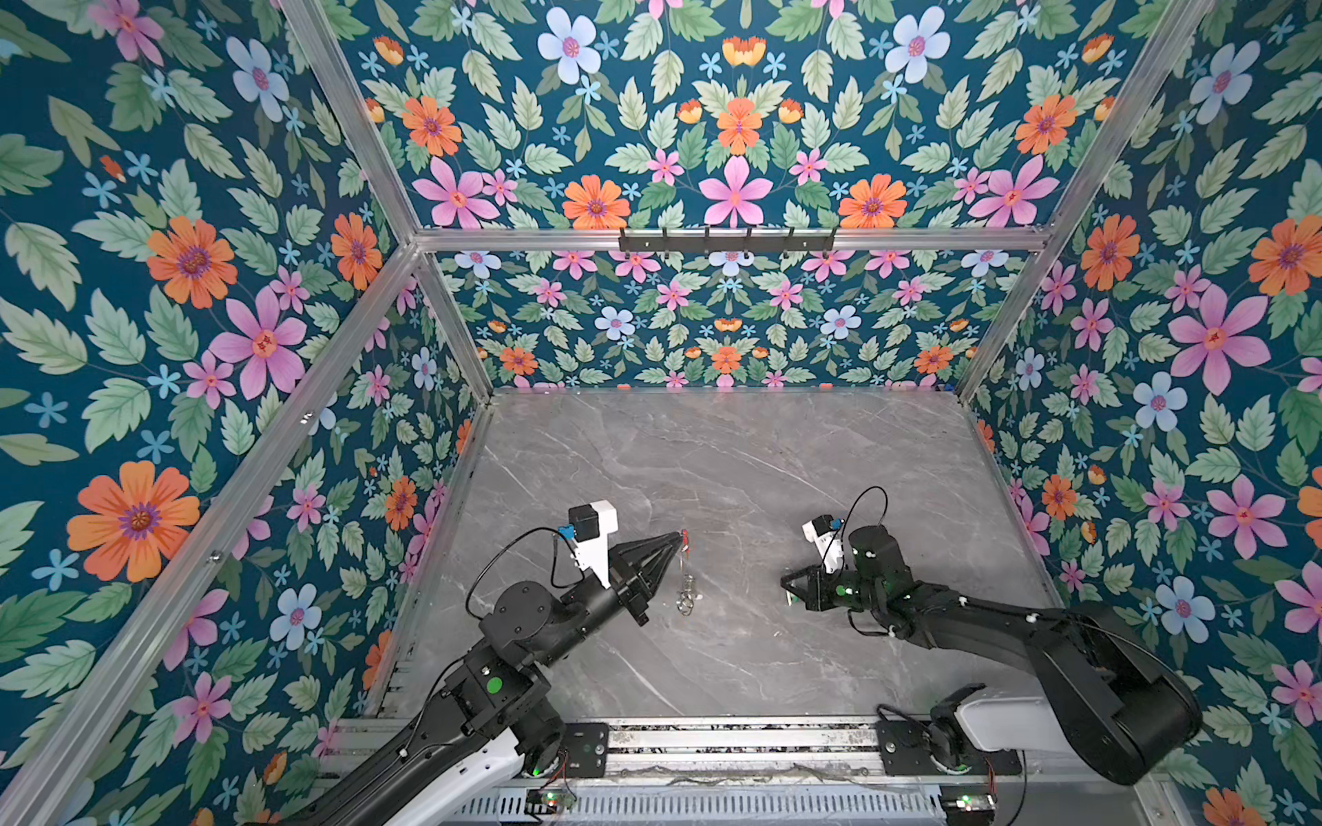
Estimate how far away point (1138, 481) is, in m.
0.795
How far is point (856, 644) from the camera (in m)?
0.859
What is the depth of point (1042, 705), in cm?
52.7
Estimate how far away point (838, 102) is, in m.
0.786
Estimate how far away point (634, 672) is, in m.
0.833
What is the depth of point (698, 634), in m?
0.870
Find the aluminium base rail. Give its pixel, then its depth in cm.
(661, 772), 73.7 cm
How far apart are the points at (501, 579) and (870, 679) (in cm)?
66.9
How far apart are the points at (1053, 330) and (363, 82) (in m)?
1.256
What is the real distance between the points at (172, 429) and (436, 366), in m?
0.552
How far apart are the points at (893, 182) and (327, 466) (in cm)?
103.8
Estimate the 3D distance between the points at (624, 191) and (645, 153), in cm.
7.5
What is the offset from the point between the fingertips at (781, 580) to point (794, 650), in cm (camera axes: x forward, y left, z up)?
-2.4, -1.8, -11.2
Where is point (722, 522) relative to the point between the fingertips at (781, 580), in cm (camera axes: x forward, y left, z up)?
12.6, 9.8, 8.1
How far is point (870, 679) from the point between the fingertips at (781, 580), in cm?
20.7
